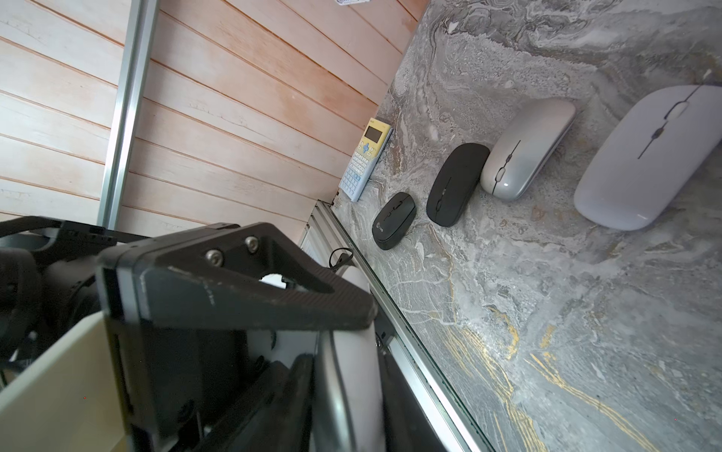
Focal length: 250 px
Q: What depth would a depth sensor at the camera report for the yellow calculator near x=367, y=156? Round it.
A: 0.53 meters
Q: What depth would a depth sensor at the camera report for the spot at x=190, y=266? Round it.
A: 0.08 meters
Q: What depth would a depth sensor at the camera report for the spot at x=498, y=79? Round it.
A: 0.34 meters
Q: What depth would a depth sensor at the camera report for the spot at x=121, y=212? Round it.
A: 0.54 meters
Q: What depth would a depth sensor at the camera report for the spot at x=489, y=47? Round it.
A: 0.36 meters
